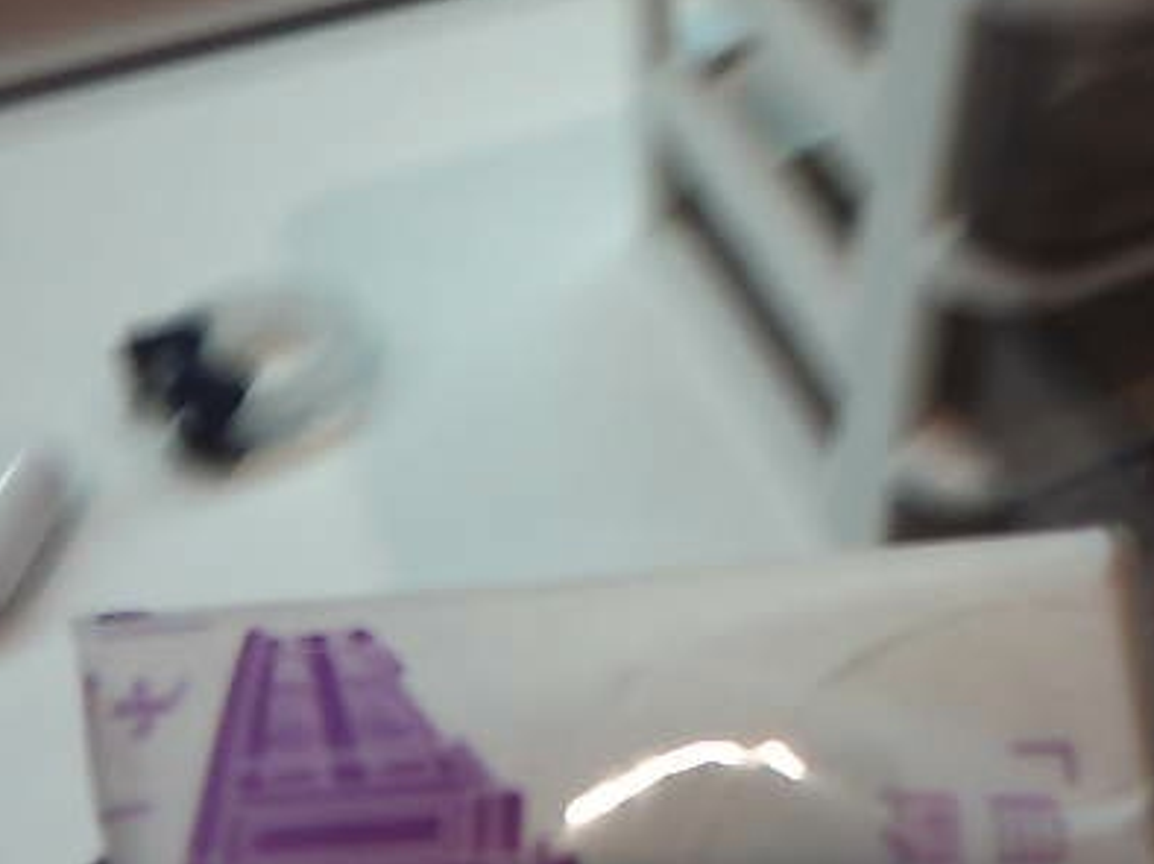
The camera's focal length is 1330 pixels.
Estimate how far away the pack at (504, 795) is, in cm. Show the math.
Real size: about 6.6 cm
Edges: (101, 812), (1149, 768)
Size in the image = sqrt((1149 - 101)^2 + (812 - 768)^2) = 1049 px
Depth = focal length * real size / size in the image = 1330 * 6.6 / 1049 = 8.4 cm
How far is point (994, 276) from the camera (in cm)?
22.0
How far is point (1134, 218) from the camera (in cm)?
22.4
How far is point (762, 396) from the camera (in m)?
0.33
